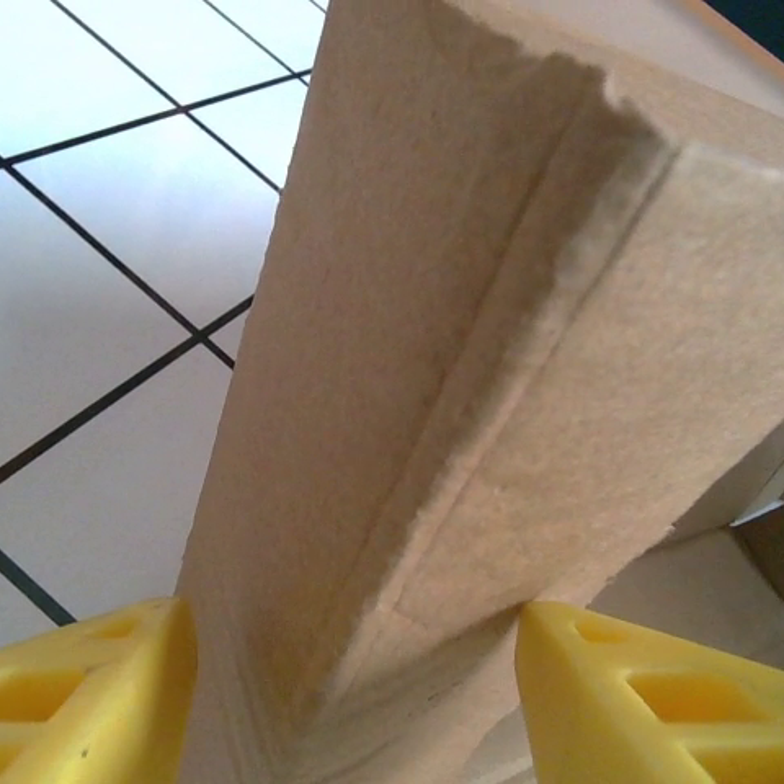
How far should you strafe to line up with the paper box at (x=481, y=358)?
Right by 1 centimetre.
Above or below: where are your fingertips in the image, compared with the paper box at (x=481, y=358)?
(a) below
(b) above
a
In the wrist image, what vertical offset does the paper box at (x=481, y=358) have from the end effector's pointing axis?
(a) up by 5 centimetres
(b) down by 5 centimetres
a
